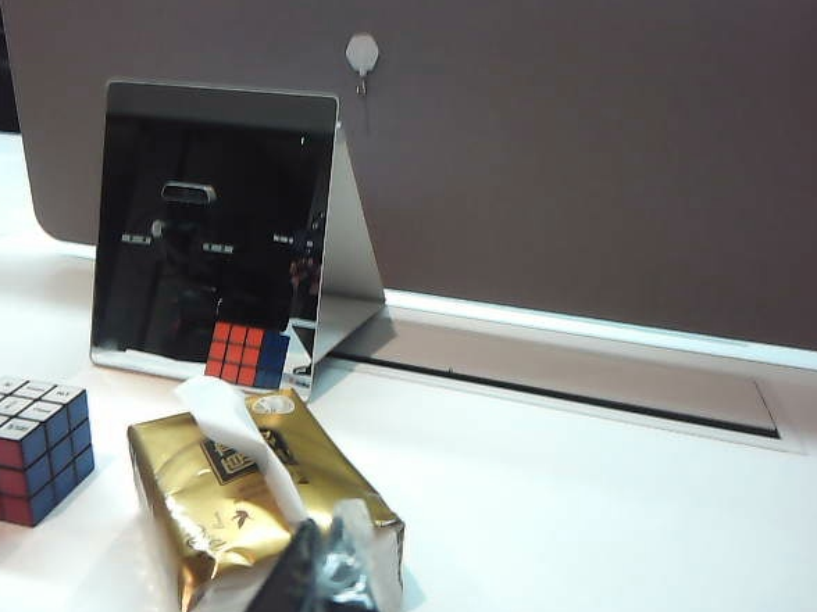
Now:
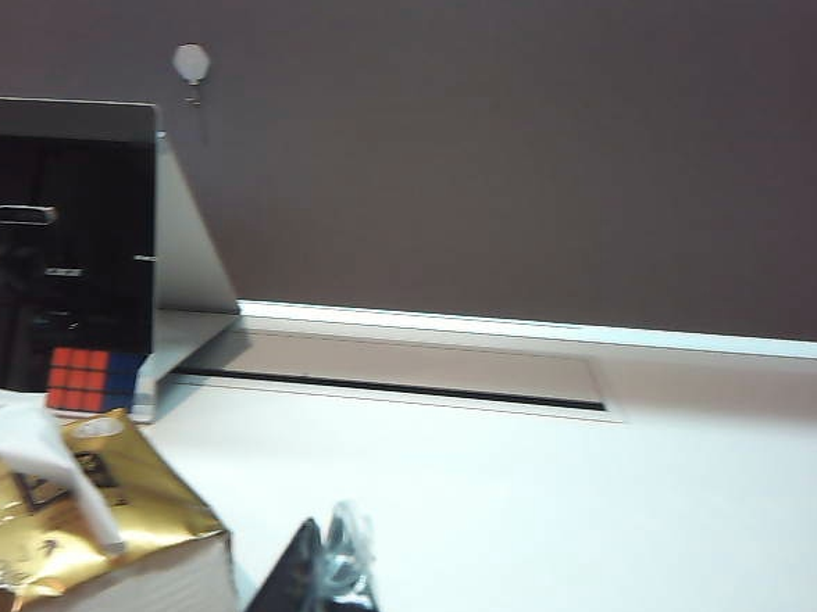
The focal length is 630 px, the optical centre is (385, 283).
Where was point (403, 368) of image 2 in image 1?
[552, 372]
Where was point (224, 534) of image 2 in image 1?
[398, 525]
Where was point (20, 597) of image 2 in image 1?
[216, 563]
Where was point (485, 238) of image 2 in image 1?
[650, 242]
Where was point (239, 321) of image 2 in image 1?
[384, 310]
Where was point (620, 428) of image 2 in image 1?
[796, 460]
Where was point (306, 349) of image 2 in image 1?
[451, 343]
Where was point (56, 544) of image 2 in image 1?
[247, 515]
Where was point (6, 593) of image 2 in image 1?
[204, 557]
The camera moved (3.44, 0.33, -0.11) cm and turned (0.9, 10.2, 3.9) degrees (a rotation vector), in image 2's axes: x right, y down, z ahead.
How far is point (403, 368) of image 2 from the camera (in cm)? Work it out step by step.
Same point in image 1: (552, 372)
Lens distortion: small
With the camera's turn undone = (552, 372) rotated by (-0.9, -10.2, -3.9) degrees = (442, 372)
Shift in x = 442 − 403 = 39 px
Pixels from centre = 442 − 385 = 57 px
Depth = (focal length × move right − pixels from centre × move ahead) ÷ shift = (630 × 3.44 − 57 × (-0.11)) ÷ 39 = (2167.2 − (-6.27)) ÷ 39 = 2173.47 ÷ 39 = 55.7 cm
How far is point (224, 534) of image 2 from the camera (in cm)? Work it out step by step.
Same point in image 1: (398, 525)
Lens distortion: small
With the camera's turn undone = (398, 525) rotated by (-0.9, -10.2, -3.9) degrees = (302, 541)
Shift in x = 302 − 224 = 78 px
Pixels from centre = 302 − 385 = -83 px
Depth = (focal length × move right − pixels from centre × move ahead) ÷ shift = (630 × 3.44 − (-83) × (-0.11)) ÷ 78 = (2167.2 − 9.13) ÷ 78 = 2158.07 ÷ 78 = 27.7 cm
